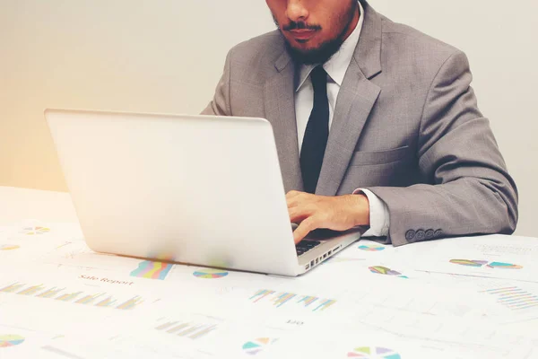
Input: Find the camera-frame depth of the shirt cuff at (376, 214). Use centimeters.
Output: 161.6 centimeters.
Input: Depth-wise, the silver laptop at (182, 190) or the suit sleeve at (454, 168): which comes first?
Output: The silver laptop.
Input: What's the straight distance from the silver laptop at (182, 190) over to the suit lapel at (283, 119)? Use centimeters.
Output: 58.8 centimeters.
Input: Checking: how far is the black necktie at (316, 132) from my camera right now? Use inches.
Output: 76.4 inches.
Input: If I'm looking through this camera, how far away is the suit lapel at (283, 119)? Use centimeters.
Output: 195.8 centimeters.
